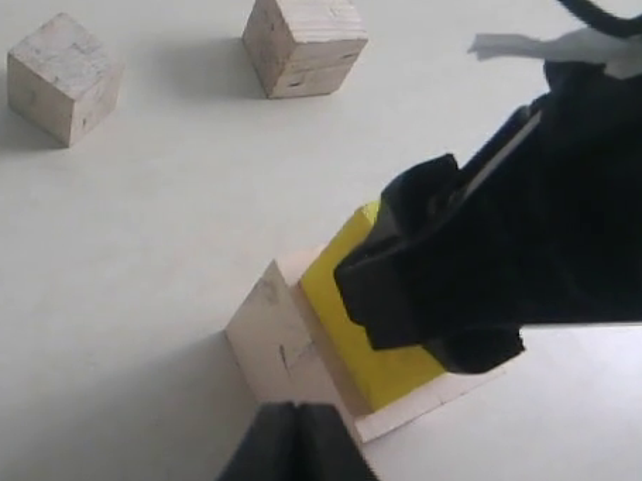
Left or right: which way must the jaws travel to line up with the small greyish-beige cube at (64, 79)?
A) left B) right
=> A
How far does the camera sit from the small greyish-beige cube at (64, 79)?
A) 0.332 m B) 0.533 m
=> A
